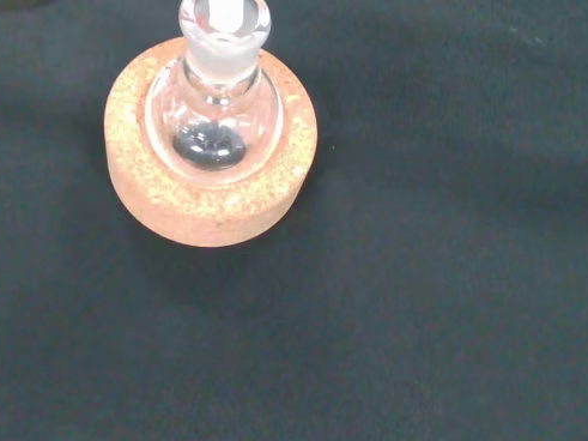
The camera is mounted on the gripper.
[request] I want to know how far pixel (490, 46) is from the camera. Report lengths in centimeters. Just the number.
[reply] 34.5
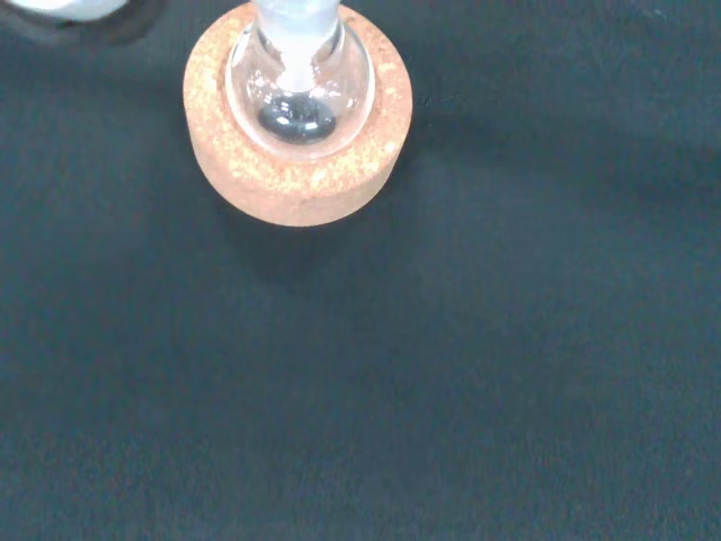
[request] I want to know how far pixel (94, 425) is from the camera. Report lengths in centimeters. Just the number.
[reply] 22.4
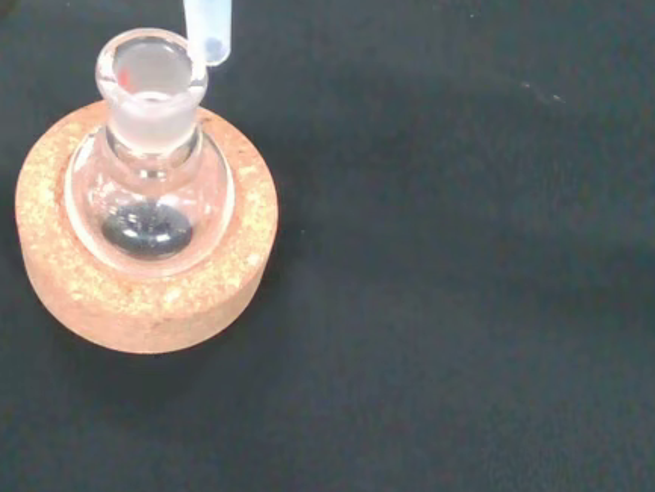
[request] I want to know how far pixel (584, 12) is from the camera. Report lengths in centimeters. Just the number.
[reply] 39.5
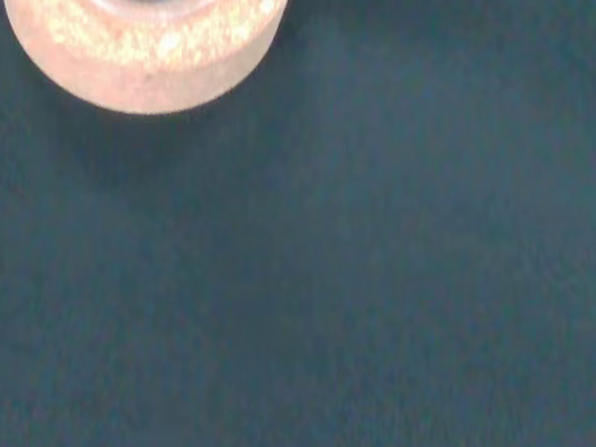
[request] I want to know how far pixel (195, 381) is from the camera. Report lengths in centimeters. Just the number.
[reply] 24.4
